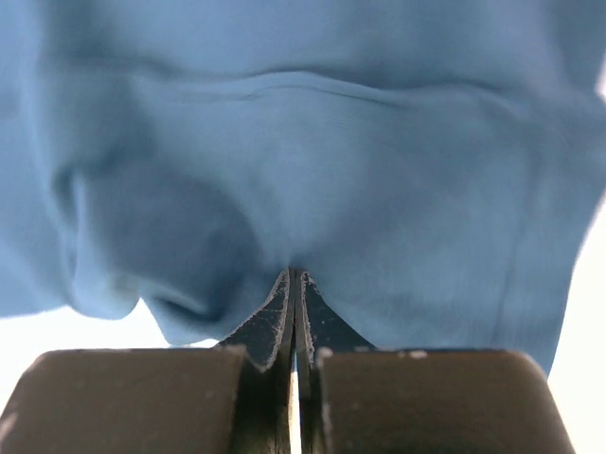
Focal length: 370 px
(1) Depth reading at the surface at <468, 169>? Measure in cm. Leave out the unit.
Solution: 12.8
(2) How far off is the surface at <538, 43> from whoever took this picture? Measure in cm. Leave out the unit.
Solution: 11.5
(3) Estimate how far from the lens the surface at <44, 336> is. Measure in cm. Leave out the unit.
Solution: 19.2
